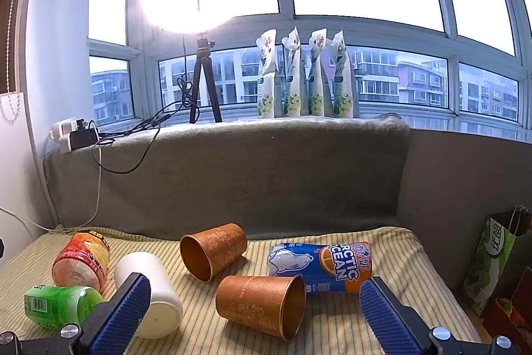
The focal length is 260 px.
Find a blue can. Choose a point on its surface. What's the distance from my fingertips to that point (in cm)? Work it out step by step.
Where the fingertips would meet: at (255, 275), depth: about 12.9 cm
Blue can: at (322, 268), depth: about 28.1 cm
Forward = object depth - fingertip depth = 28.1 - 12.9 = 15.2 cm
Right of the fingertips: about 7.6 cm
Down from the fingertips: about 3.6 cm
Straight-line distance = sqrt(forward^2 + right^2 + down^2) = sqrt(15.2^2 + 7.6^2 + 3.6^2) = 17.4 cm
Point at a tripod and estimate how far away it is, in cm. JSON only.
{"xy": [204, 50], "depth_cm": 49.2}
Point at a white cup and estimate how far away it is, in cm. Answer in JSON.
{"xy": [163, 294], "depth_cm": 25.0}
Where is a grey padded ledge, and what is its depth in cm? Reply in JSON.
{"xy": [226, 174], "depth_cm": 47.1}
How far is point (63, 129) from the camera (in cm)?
48.5
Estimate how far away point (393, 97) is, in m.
1.089
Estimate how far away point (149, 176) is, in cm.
48.3
